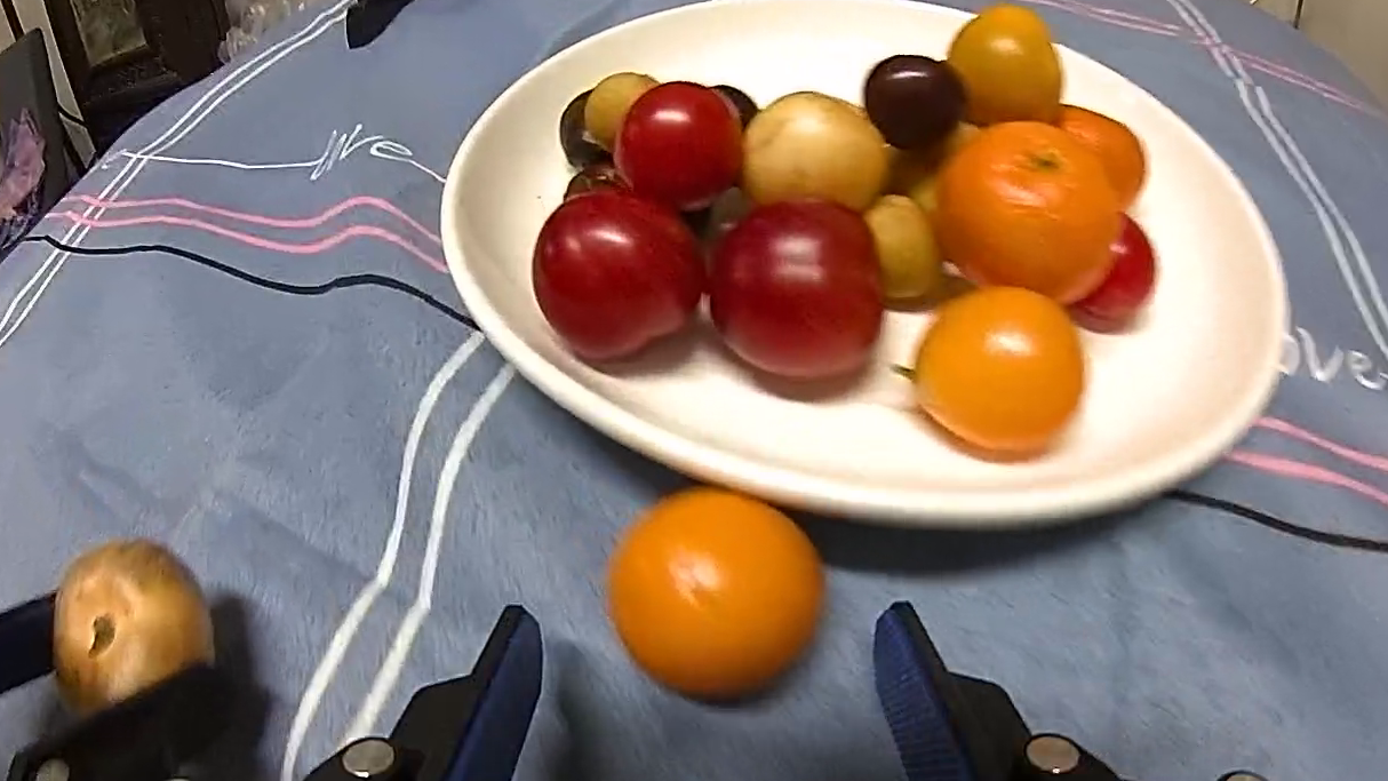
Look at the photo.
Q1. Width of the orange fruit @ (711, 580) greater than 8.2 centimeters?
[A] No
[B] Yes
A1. A

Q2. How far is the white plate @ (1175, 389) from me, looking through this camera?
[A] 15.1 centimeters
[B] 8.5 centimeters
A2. A

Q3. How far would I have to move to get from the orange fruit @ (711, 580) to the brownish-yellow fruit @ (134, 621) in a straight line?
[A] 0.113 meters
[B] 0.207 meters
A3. A

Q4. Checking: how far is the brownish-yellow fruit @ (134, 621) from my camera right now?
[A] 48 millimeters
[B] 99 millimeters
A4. B

